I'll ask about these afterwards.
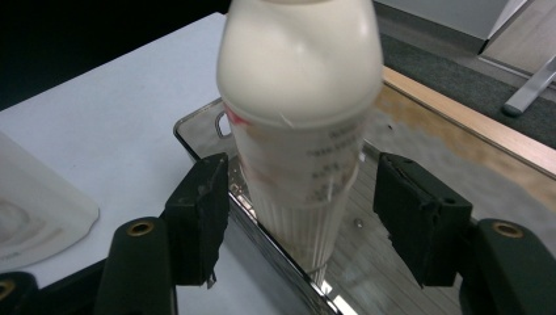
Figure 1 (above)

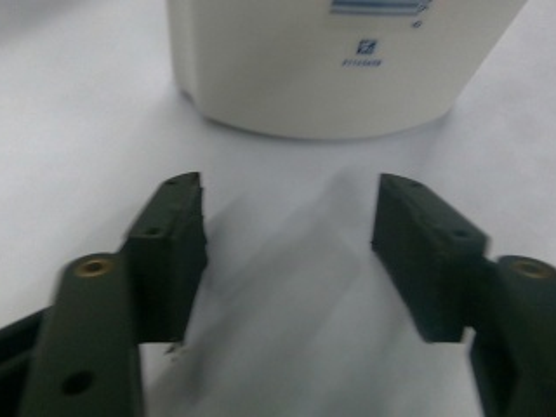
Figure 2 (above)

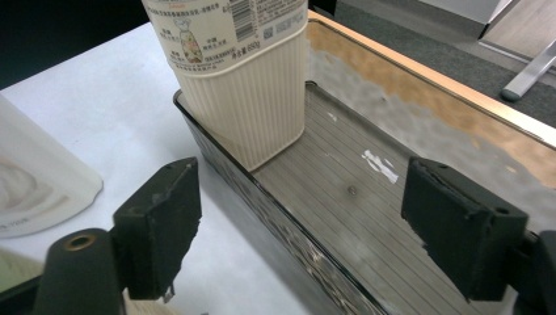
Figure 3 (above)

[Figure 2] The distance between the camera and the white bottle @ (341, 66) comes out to 3.9 inches.
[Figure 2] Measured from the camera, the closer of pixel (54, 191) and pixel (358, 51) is pixel (358, 51).
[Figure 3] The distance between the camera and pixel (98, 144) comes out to 11.7 inches.
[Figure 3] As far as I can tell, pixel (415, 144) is 10.2 inches from the camera.
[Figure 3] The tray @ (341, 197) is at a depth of 9.6 inches.
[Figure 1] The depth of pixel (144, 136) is 12.3 inches.
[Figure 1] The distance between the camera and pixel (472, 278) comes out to 2.6 inches.
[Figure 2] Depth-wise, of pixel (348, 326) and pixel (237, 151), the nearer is pixel (348, 326).
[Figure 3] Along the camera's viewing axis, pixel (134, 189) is 10.4 inches out.
